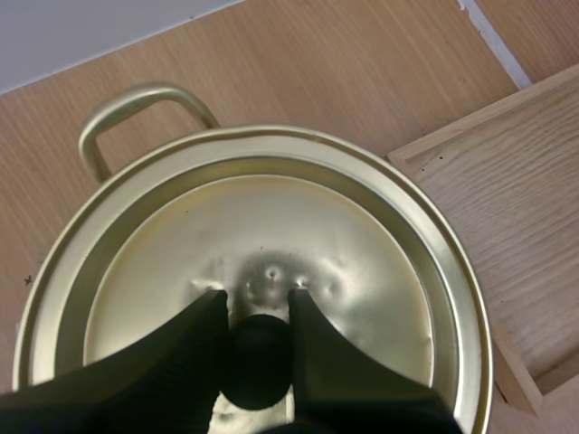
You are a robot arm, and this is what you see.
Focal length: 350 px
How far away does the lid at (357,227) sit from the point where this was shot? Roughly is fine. 14 cm
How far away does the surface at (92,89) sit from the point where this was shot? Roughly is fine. 22 cm
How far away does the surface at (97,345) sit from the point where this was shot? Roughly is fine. 13 cm
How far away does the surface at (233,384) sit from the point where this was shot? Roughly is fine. 11 cm
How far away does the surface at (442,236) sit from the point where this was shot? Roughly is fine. 14 cm
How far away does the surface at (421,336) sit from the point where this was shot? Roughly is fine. 14 cm
